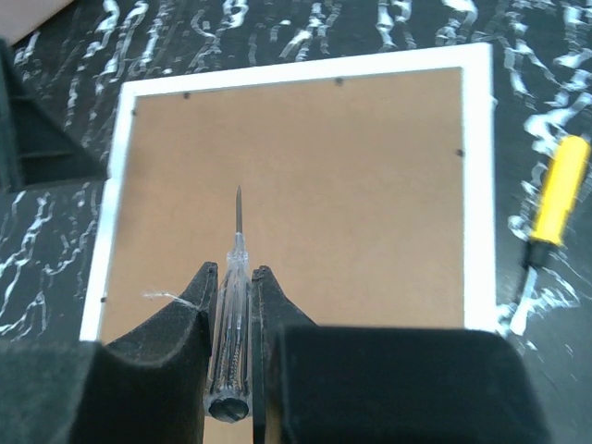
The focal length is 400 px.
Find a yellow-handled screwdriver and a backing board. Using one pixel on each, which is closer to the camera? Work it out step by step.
Yellow-handled screwdriver: at (553, 199), depth ≈ 28.1 cm
Backing board: at (309, 176), depth ≈ 33.8 cm
Depths: 28.1 < 33.8
Closer to the camera: yellow-handled screwdriver
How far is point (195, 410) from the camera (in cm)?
8.0
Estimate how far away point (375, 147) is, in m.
0.325
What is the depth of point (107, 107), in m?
0.456
